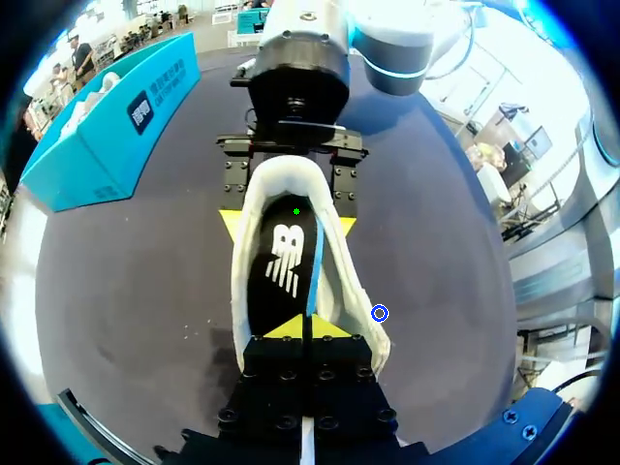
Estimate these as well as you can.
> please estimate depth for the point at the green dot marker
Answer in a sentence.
Looking through the camera, the point at the green dot marker is about 0.132 m away.
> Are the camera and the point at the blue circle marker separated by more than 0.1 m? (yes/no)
yes
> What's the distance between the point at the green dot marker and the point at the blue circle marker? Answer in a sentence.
The distance separating the point at the green dot marker and the point at the blue circle marker is roughly 0.144 m.
